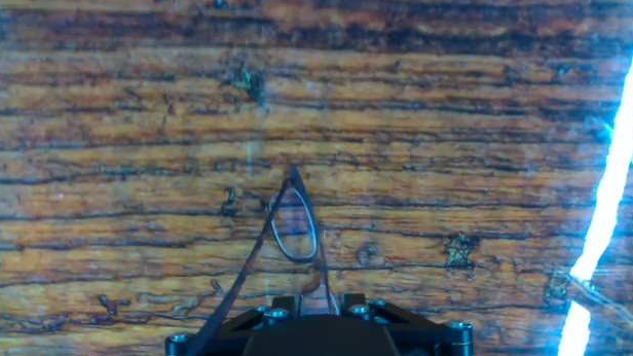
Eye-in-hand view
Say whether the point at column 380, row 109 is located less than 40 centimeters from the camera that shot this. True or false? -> True.
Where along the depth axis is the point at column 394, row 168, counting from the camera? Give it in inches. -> 11.6 inches.
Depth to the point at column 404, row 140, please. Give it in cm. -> 29.0 centimeters.
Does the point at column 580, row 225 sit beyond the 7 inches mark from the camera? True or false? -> True.
